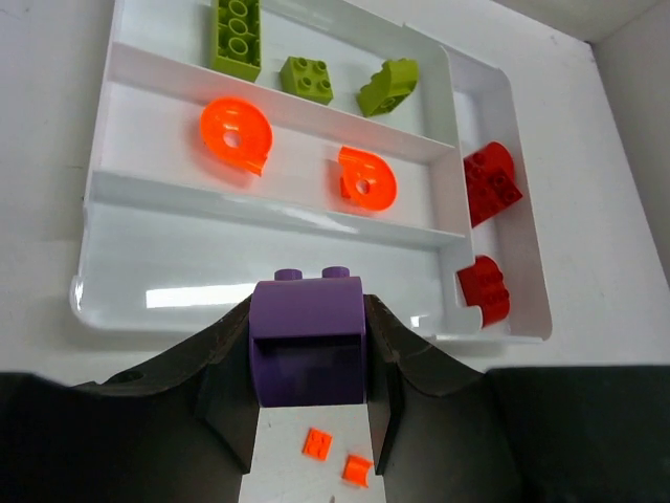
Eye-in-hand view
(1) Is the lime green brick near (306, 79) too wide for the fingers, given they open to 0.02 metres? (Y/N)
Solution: Y
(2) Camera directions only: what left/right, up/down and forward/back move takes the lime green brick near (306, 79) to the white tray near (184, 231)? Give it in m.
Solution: left 0.070 metres, down 0.114 metres, back 0.049 metres
